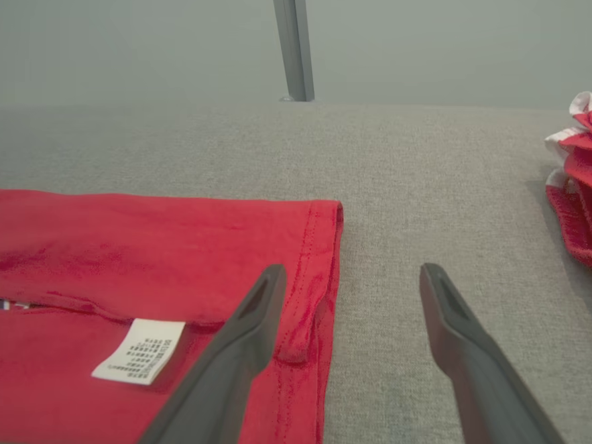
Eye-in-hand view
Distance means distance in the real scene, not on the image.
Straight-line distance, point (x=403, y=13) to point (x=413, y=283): fifty-six centimetres.
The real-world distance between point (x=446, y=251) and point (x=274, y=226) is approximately ten centimetres.
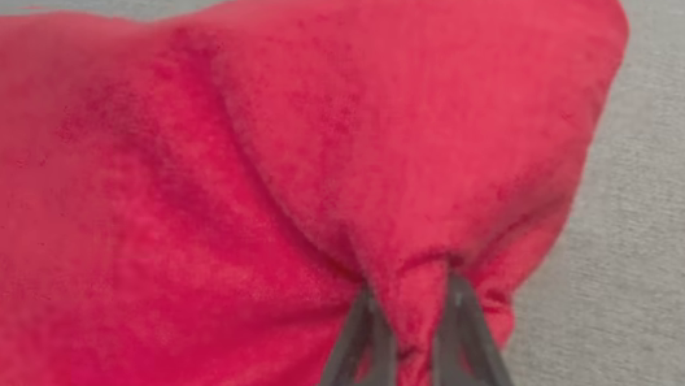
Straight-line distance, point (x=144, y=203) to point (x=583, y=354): twelve centimetres.
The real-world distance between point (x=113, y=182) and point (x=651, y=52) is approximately twenty-five centimetres.
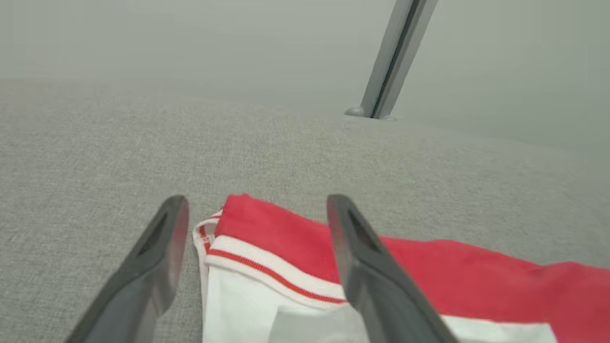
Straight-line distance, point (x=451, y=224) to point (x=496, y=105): fifty-eight centimetres.
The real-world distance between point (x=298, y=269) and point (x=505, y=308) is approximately eleven centimetres.
